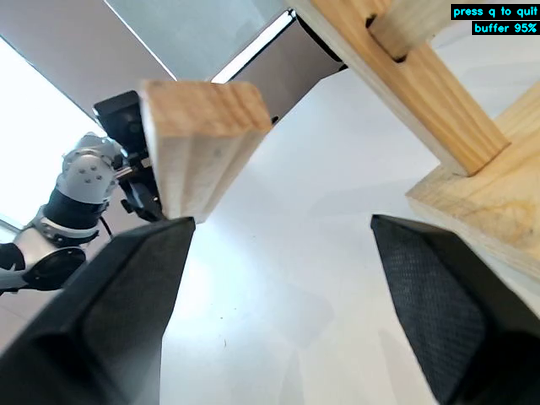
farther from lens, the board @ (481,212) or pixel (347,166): pixel (347,166)
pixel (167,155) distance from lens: 10.5 cm
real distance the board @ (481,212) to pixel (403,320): 11.5 cm
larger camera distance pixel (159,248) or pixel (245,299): pixel (245,299)
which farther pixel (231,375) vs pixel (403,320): pixel (231,375)
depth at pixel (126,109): 25.1 cm
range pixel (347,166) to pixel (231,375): 27.1 cm
